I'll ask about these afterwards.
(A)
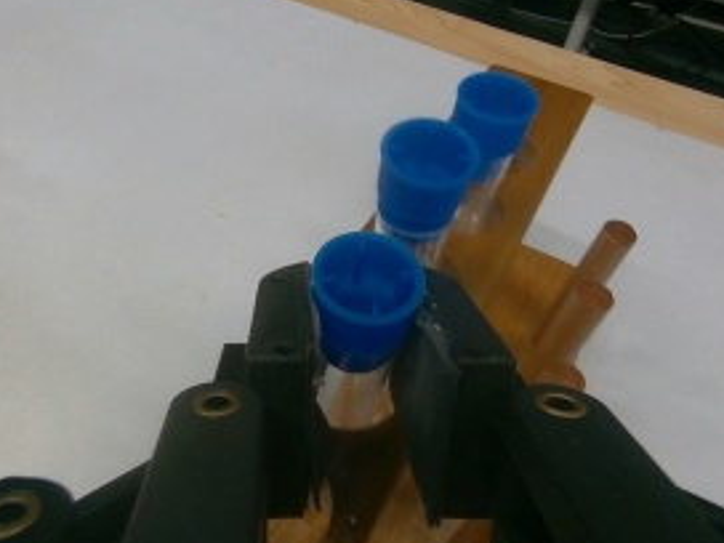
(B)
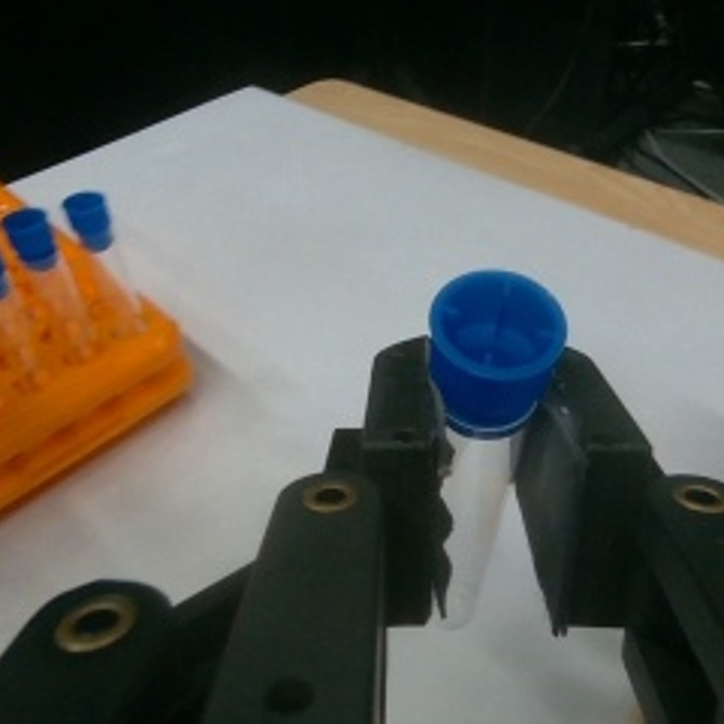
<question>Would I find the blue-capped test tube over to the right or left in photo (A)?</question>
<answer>Right</answer>
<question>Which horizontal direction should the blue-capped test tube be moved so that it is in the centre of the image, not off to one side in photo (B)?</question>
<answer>Right</answer>
